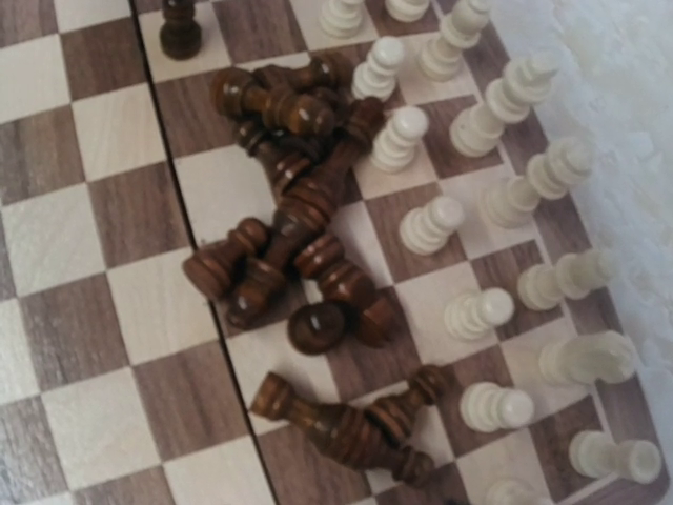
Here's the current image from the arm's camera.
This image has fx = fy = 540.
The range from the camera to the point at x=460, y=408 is 171 mm.
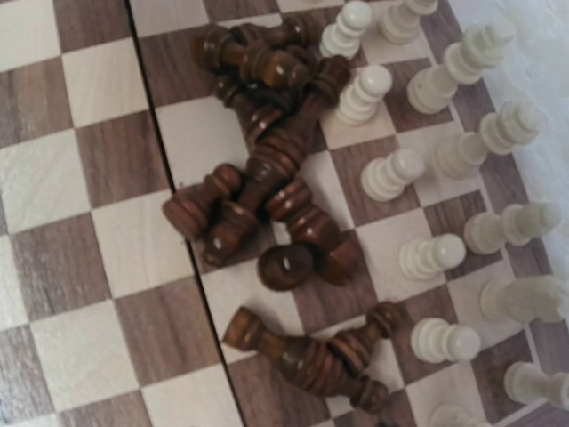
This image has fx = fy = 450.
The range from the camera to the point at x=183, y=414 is 140 mm.
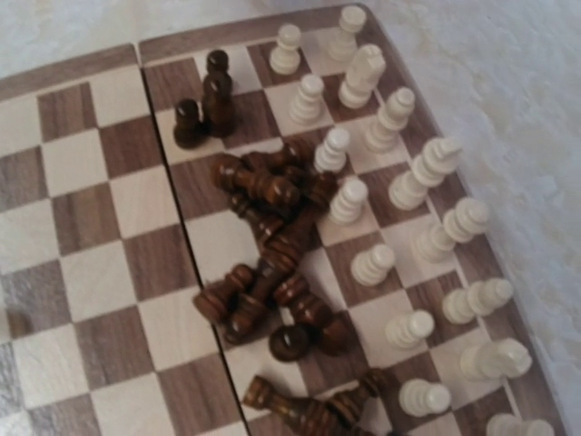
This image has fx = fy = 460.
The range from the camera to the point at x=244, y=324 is 183 mm.
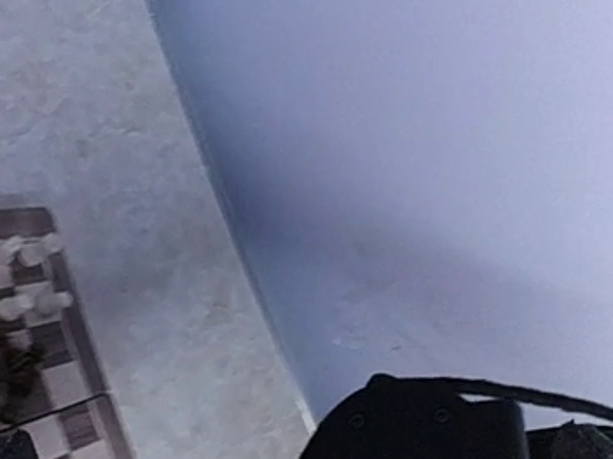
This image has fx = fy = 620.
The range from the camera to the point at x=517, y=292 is 636 mm.
